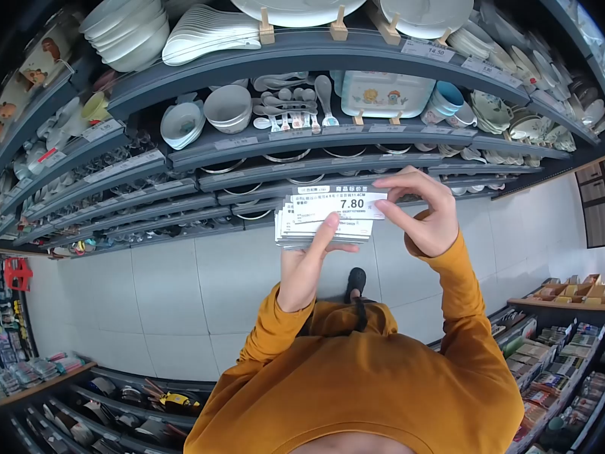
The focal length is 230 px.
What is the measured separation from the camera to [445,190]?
0.20 m

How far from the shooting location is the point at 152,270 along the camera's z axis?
4.686ft

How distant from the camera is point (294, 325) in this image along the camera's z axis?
0.971 ft

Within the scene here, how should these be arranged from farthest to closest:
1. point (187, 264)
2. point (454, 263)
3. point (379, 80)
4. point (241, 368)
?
point (187, 264) > point (379, 80) > point (241, 368) > point (454, 263)

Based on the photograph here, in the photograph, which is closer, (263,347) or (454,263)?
(454,263)

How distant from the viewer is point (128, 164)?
44.5 centimetres

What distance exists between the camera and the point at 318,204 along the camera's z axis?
0.24 meters

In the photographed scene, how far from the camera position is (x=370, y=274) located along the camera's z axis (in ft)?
4.88

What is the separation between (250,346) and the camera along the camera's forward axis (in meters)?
0.35

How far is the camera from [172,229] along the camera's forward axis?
1254 millimetres

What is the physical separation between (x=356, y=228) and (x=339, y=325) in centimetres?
36.2

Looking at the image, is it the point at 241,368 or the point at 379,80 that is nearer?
the point at 241,368

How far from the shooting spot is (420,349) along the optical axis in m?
0.29

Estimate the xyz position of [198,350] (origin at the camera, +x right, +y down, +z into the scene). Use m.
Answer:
(-0.755, 0.889, 1.389)

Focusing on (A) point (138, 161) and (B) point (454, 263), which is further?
(A) point (138, 161)

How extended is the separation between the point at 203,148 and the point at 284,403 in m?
0.53

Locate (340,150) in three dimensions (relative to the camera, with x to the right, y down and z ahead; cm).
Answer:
(12.3, -24.8, 71.9)

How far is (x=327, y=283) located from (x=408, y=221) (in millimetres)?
1259

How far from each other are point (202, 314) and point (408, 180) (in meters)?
1.57

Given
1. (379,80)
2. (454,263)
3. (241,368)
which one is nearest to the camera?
(454,263)

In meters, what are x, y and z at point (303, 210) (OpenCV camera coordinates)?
(0.002, -0.017, 0.243)

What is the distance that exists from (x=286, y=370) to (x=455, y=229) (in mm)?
295

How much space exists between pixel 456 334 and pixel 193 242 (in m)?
1.54
